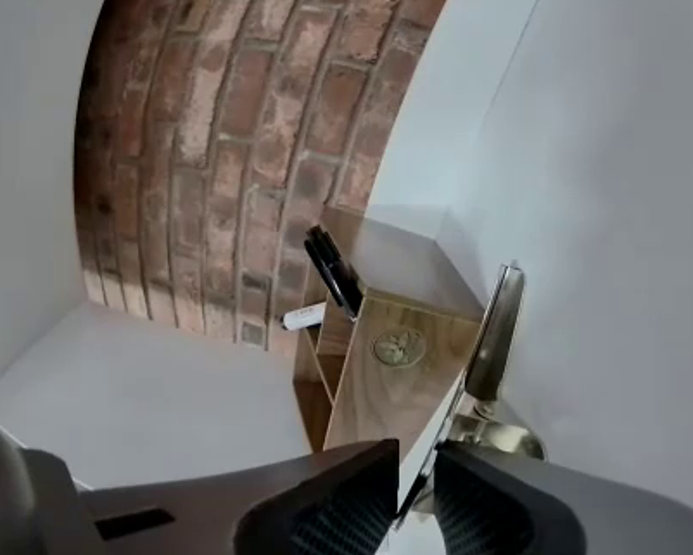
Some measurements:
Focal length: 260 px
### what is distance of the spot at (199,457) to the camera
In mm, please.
222 mm

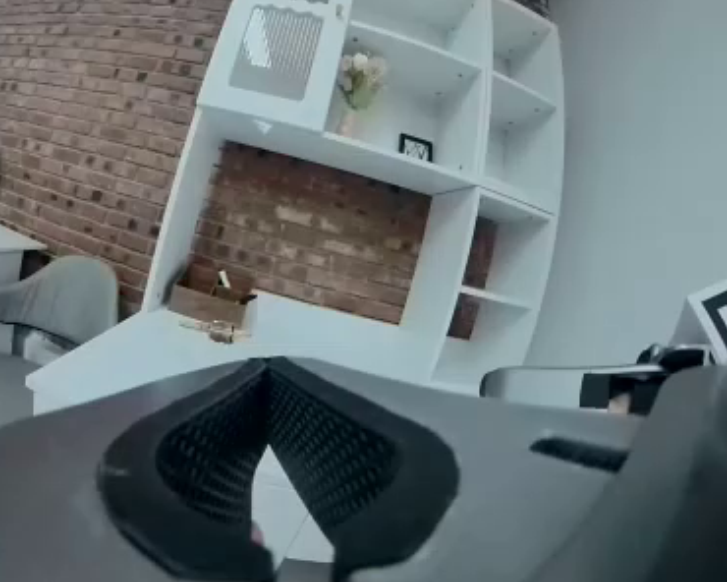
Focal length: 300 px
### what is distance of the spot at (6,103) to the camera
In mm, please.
461 mm

